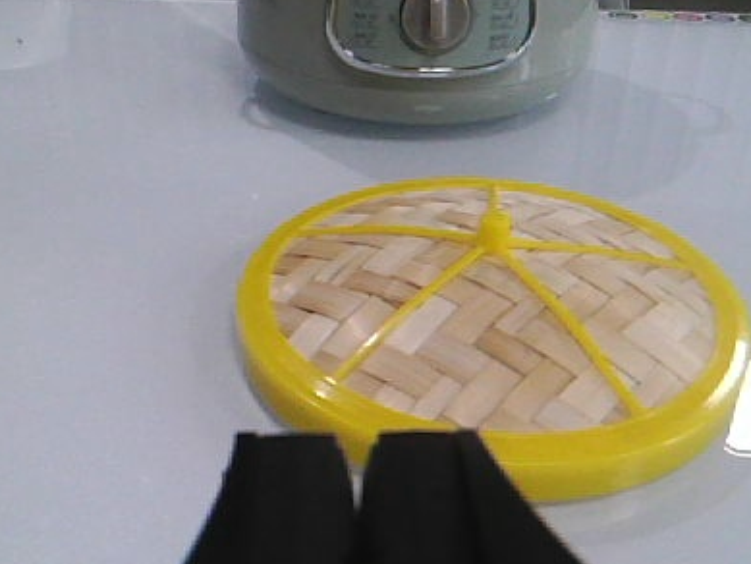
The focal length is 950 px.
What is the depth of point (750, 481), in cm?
35.0
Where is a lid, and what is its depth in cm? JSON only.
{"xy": [539, 317], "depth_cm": 37.5}
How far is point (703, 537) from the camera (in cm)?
32.6
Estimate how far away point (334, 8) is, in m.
0.55
